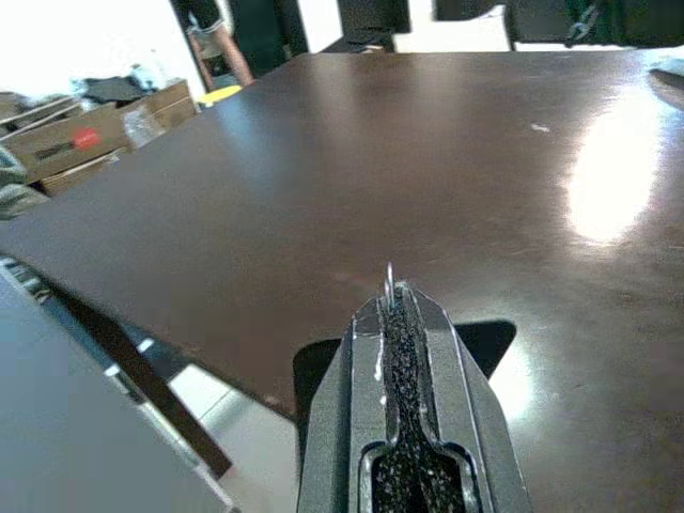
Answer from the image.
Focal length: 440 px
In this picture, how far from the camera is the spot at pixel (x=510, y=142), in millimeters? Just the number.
424

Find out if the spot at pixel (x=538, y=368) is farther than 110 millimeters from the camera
yes

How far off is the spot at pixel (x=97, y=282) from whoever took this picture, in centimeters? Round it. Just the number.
40

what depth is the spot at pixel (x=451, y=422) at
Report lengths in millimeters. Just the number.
66

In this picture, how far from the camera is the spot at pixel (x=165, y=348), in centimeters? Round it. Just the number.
32

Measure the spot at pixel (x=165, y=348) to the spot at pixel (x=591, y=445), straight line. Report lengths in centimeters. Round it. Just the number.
28

